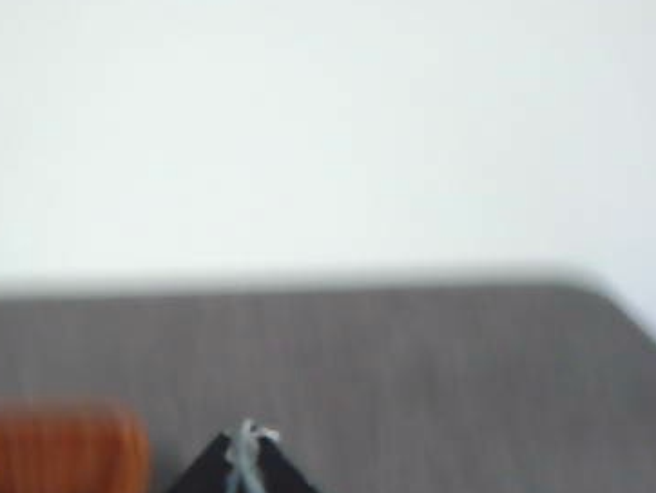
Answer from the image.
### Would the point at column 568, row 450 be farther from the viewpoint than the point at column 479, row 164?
No

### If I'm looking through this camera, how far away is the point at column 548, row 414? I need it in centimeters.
Depth: 62.4 cm.

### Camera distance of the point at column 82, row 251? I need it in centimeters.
About 75.2 cm from the camera.

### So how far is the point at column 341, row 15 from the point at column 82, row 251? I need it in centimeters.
It's about 31.5 cm.

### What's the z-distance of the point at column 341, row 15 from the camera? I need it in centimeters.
It's about 69.6 cm away.

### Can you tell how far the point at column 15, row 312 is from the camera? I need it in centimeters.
The camera is 73.8 cm from the point at column 15, row 312.

